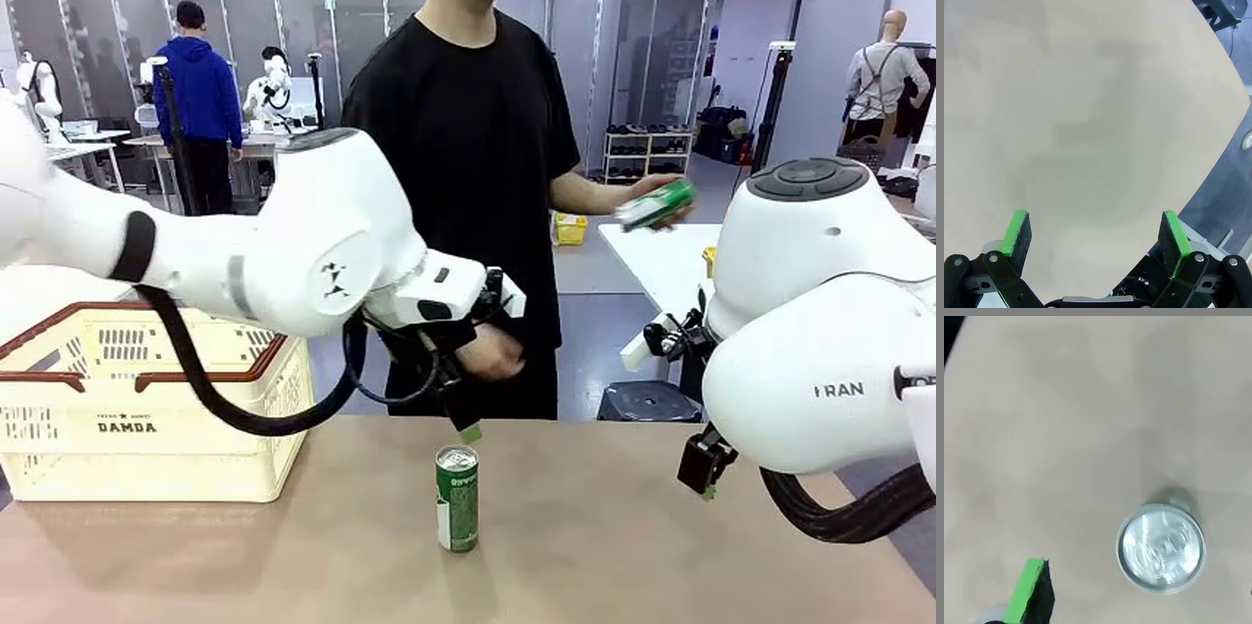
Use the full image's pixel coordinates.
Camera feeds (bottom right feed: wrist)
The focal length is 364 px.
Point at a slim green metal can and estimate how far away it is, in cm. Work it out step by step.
Position in the image: (1161, 549)
Opposite edges: (1147, 502), (1173, 591)
Size in pixels = sqrt((1173 - 1147)^2 + (591 - 502)^2) = 93 px
Actual size ≈ 5.5 cm
Distance = focal length * actual size / size in pixels = 364 * 5.5 / 93 = 21.5 cm
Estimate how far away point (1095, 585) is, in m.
0.344
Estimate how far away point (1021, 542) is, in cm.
35.1
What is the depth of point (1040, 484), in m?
0.348
